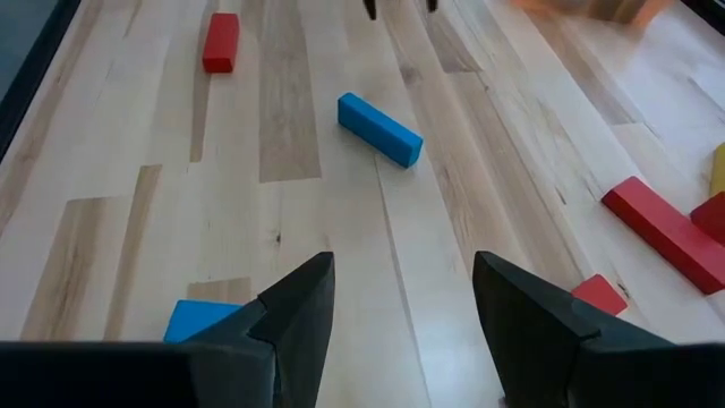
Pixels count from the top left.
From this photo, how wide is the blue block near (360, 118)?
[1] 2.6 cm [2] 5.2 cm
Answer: 1
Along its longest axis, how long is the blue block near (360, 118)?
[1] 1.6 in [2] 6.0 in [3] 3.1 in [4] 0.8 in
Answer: 3
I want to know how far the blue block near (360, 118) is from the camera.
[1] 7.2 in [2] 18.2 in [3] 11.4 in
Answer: 3
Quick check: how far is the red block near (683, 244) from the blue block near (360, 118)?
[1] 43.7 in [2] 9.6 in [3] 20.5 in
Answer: 2
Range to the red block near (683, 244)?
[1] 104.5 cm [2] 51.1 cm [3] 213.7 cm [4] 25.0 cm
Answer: 4
